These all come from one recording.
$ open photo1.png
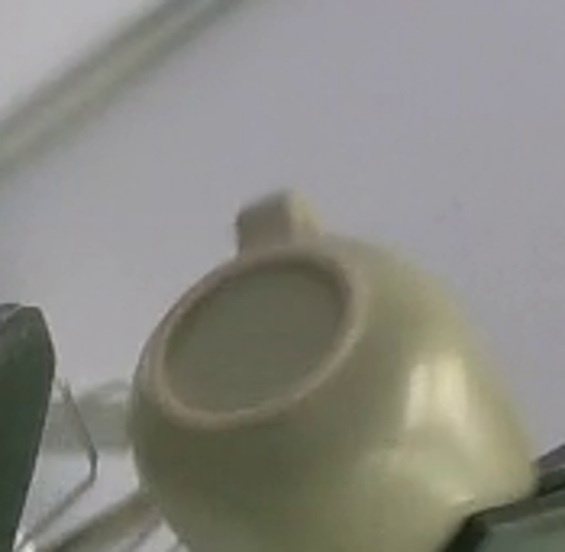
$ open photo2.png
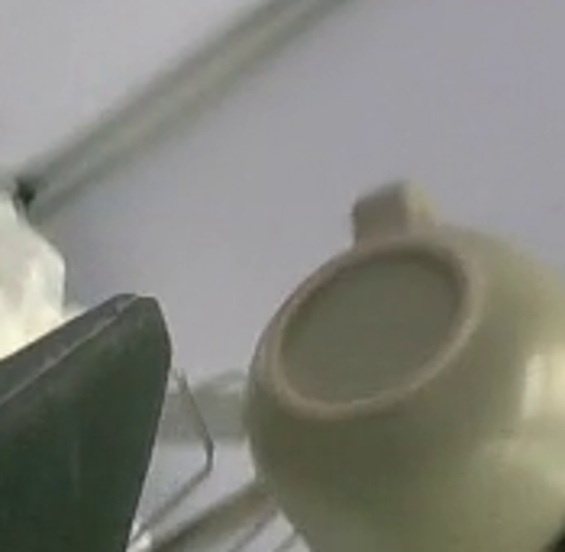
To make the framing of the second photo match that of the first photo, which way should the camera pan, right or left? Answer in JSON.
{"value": "right"}

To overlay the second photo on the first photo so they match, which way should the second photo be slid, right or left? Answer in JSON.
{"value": "left"}

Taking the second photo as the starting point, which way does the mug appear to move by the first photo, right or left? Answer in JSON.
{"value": "left"}

